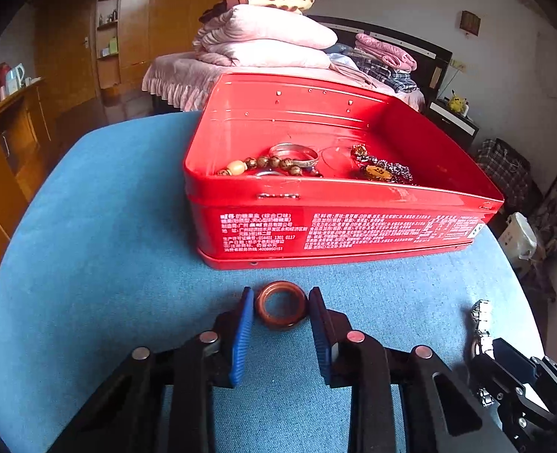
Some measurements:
Q1. Please report the distance between the lens and the amber pendant located at column 379, row 170. Measure in millimetres.
A1. 210 millimeters

Q2. What is the depth value of the surface at column 94, row 285 in millimetres?
A2. 112 millimeters

Q3. Distance from the blue cloth located at column 113, row 241 to the open red tin box located at column 340, row 227 in millimetres?
A3. 155 millimeters

Q4. How far is the amber pendant located at column 379, row 170 located from the surface at column 94, row 285 in millimetres?
A4. 263 millimeters

Q5. distance camera the open red tin box located at column 340, row 227
Measure in millimetres.
A5. 117 millimeters

Q6. Is the surface at column 154, row 99 in front of the blue cloth located at column 113, row 241, as seen from the camera?
A6. no

